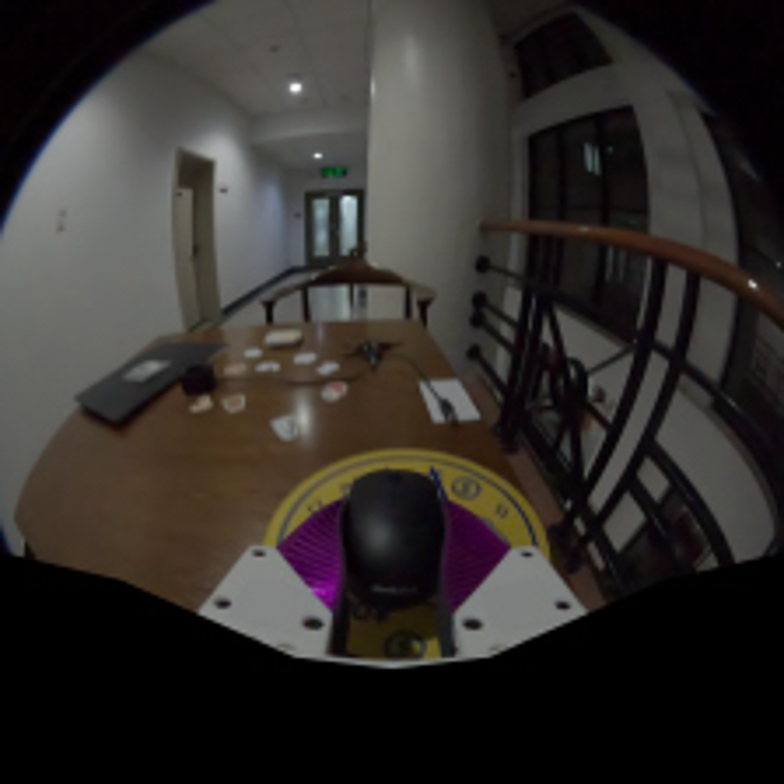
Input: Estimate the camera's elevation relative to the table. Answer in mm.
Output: 205 millimeters
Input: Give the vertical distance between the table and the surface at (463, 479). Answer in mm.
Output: 0 millimeters
